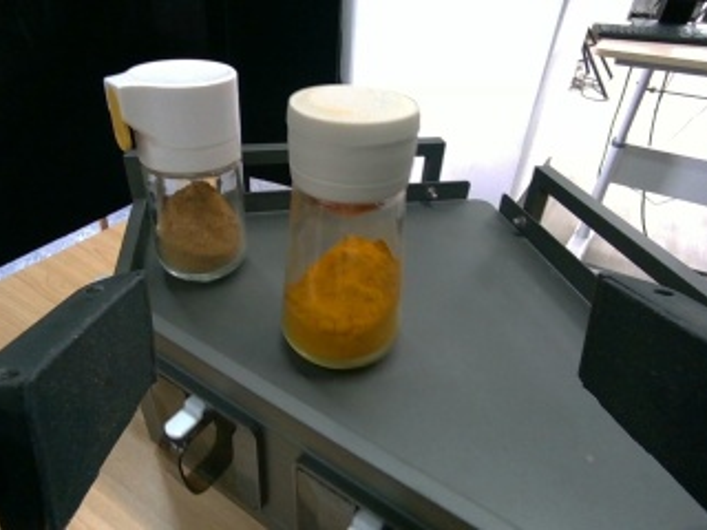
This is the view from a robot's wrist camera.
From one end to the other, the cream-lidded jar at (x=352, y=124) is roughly 13.3 cm.
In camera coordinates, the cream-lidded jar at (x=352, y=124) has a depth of 18.6 cm.
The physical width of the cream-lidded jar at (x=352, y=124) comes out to 5.2 cm.
